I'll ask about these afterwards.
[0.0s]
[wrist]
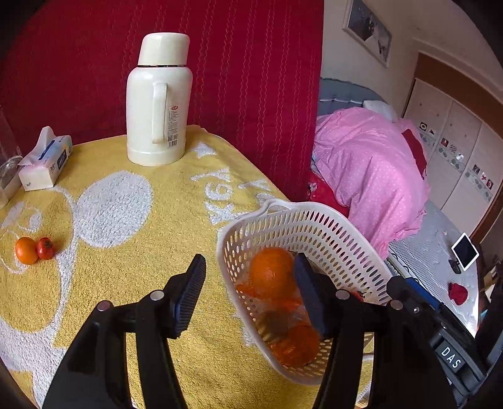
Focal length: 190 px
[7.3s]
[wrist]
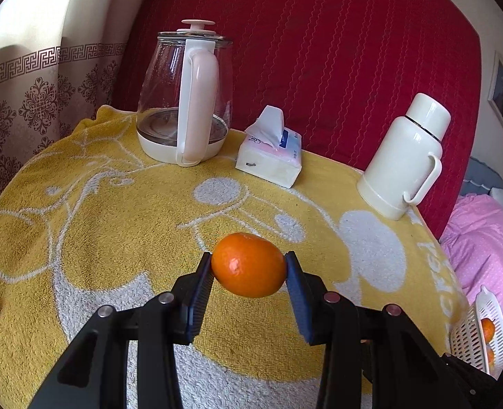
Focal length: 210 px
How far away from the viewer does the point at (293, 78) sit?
0.620 m

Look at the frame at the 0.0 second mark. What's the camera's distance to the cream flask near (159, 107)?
0.231 m

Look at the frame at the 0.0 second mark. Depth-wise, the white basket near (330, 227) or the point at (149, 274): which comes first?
the point at (149, 274)

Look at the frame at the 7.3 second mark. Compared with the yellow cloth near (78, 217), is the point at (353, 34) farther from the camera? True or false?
true

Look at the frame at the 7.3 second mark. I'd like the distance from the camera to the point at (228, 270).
0.101 m

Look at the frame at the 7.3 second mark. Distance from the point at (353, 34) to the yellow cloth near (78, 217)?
0.935 m

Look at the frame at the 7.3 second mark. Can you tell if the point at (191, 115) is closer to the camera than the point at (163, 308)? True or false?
false

